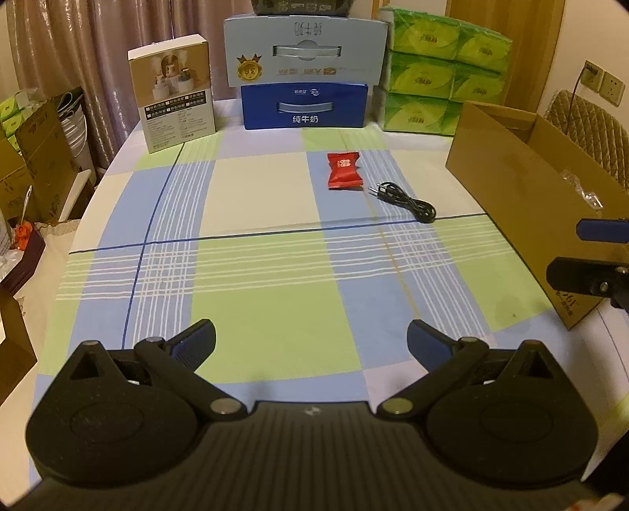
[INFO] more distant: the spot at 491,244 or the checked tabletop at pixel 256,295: the spot at 491,244
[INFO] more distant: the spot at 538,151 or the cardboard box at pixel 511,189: the spot at 538,151
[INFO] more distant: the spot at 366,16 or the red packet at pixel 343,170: the spot at 366,16
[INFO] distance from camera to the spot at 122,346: 23.1 cm
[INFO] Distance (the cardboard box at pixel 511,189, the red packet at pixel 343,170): 23.8 cm
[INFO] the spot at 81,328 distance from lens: 23.5 cm
